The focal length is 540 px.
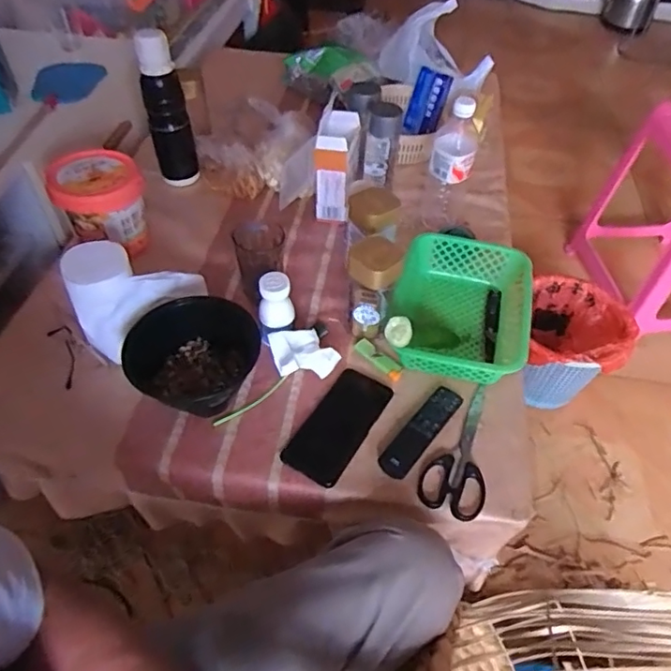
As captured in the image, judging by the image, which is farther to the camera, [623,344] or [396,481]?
[623,344]

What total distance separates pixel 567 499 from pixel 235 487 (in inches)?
29.43

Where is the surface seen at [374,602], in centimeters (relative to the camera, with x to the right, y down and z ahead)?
(3.6, 24.5, 49.6)

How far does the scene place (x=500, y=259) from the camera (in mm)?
825

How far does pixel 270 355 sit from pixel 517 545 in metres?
0.63

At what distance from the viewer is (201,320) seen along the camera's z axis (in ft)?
2.38

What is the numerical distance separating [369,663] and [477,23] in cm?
237.2

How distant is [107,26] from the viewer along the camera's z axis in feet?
3.91

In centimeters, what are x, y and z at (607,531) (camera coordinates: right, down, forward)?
(52.7, 38.0, 104.6)

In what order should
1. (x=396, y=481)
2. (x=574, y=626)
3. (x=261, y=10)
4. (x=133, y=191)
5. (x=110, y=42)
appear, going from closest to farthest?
(x=396, y=481) < (x=574, y=626) < (x=133, y=191) < (x=110, y=42) < (x=261, y=10)

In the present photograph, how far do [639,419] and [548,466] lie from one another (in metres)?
0.25

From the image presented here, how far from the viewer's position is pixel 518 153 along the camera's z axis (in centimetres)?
181.6

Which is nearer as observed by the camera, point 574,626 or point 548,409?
point 574,626

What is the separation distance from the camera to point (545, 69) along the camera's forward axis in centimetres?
209.1

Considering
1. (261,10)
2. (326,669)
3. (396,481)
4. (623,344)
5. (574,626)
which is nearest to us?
(326,669)

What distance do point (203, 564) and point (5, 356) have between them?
0.52m

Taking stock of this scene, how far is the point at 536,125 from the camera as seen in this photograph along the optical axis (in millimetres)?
1905

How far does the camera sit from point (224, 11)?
161.2 centimetres

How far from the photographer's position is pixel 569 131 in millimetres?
1916

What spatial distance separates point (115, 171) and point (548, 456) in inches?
39.05

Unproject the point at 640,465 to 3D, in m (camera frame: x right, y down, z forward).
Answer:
(0.640, 0.272, 1.134)

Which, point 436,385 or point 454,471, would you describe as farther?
point 436,385

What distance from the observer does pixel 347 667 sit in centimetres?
48.8
